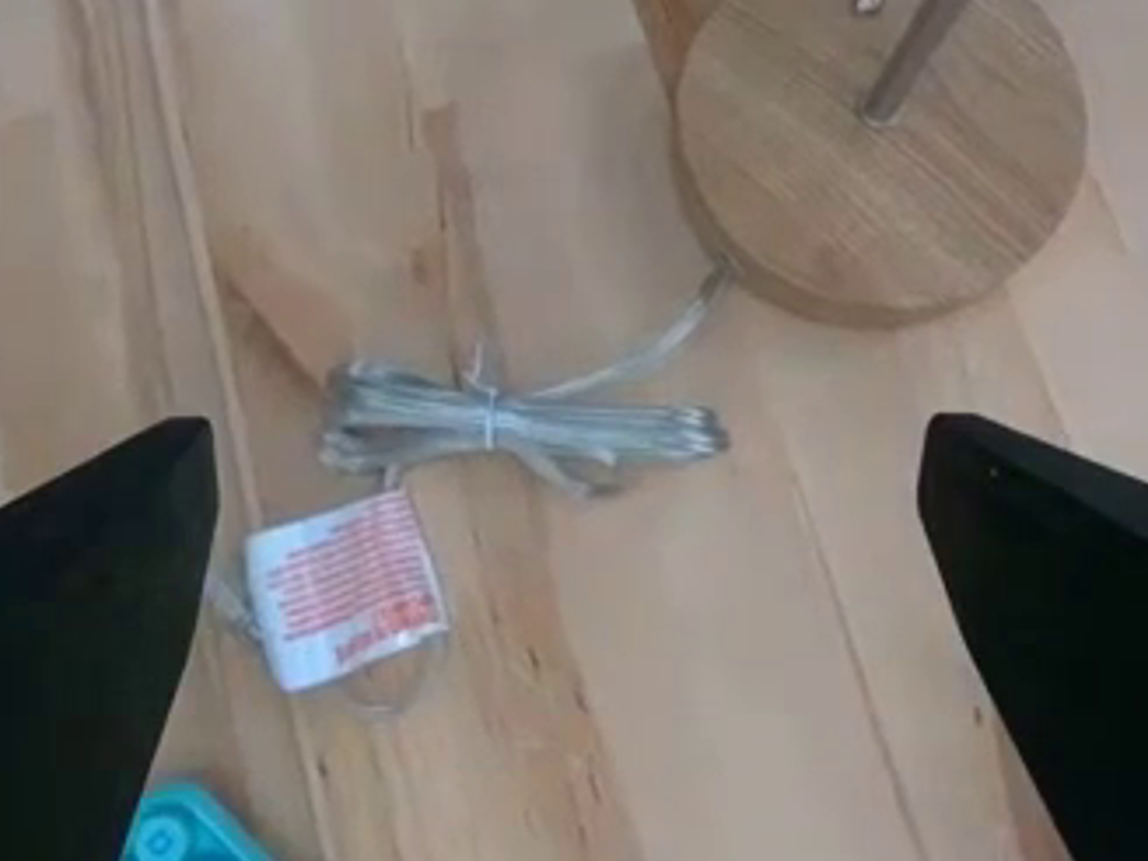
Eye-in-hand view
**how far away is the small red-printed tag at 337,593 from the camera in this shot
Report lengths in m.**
approx. 0.380 meters

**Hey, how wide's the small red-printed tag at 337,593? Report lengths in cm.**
approx. 6.4 centimeters

